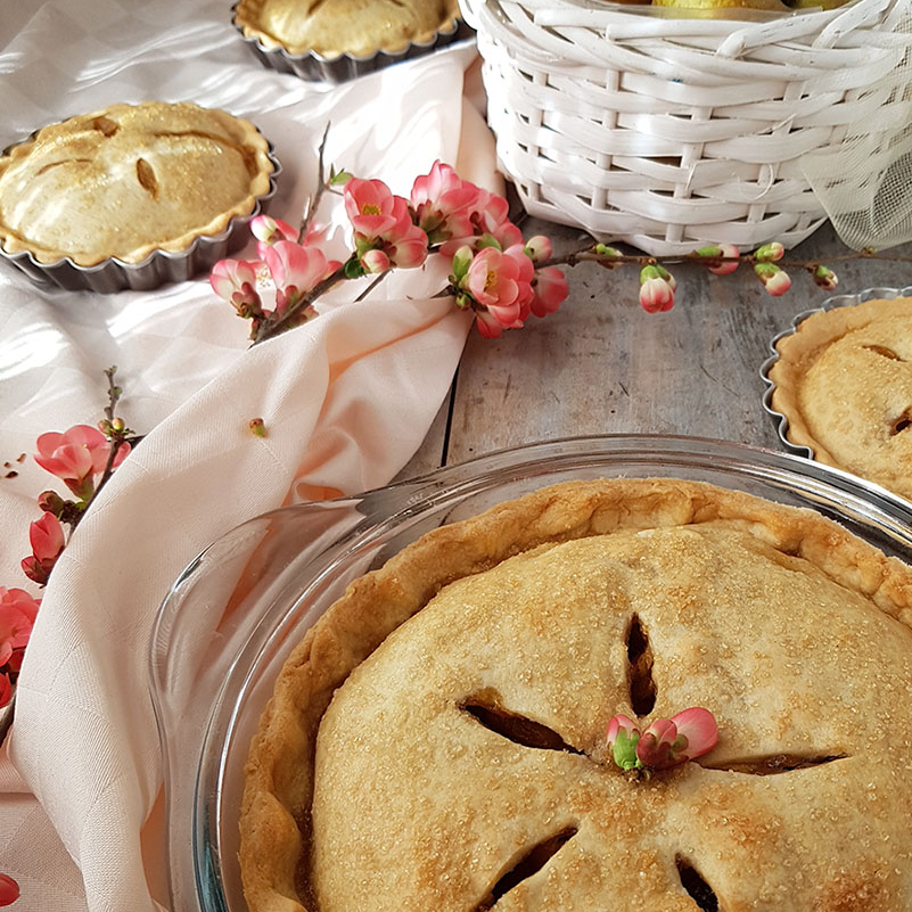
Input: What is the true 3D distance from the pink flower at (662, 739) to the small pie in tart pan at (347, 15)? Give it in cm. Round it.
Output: 52 cm
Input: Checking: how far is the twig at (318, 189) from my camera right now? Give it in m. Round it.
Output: 0.72 m
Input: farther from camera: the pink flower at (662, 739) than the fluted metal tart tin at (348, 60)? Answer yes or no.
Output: No
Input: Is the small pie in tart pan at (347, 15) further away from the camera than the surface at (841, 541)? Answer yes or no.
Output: Yes
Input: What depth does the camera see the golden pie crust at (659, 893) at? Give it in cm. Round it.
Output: 45 cm
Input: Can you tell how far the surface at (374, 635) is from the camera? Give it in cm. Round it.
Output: 53 cm
